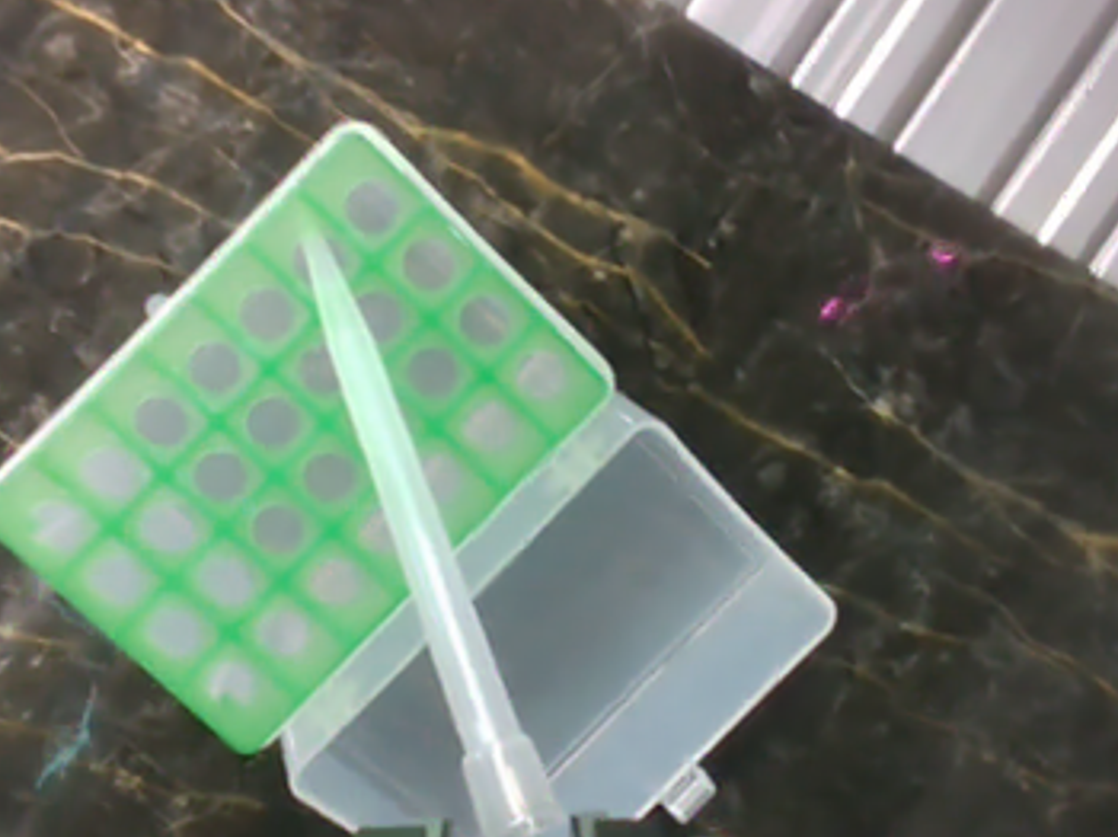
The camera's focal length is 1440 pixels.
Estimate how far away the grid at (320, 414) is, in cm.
32.8
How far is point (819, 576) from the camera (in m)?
0.479
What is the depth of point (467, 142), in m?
0.450
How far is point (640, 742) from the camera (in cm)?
45.6
